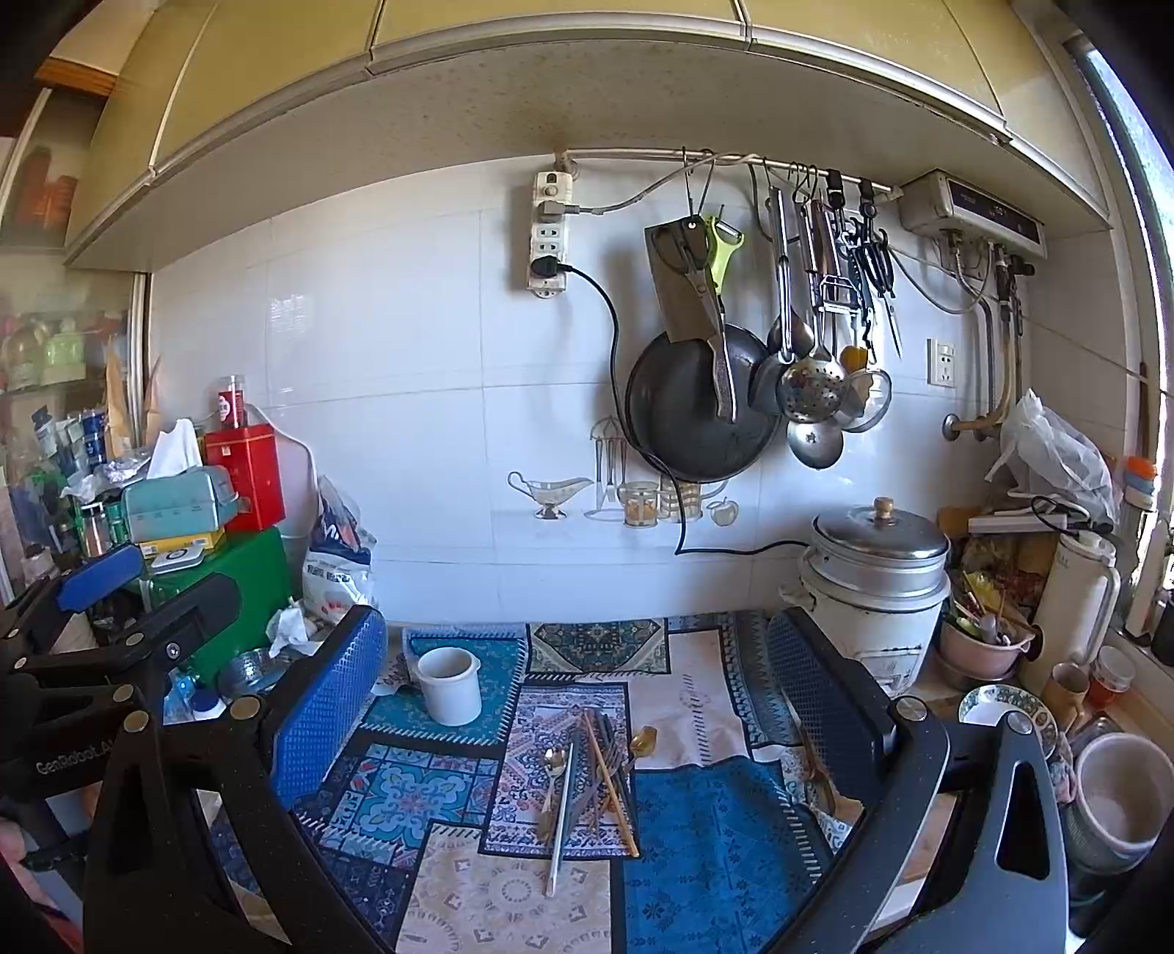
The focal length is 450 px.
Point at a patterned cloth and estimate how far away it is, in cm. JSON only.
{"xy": [633, 643], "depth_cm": 75.1}
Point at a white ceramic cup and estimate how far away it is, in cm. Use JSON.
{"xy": [450, 684], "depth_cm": 55.9}
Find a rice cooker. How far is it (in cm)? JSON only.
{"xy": [874, 577], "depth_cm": 48.8}
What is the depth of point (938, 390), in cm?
63.4
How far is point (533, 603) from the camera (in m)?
0.769
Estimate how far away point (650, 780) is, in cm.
47.7
